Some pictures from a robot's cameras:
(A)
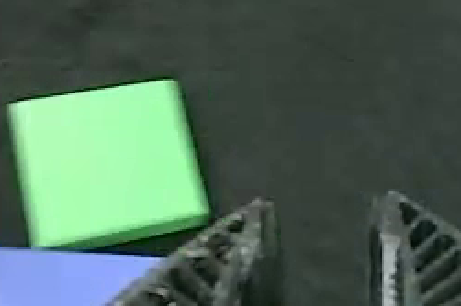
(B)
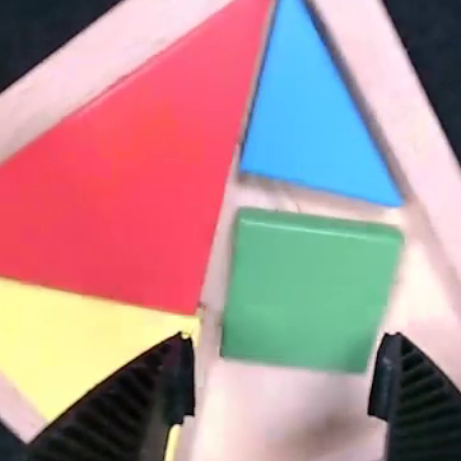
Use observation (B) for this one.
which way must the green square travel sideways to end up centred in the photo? left
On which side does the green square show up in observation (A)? left
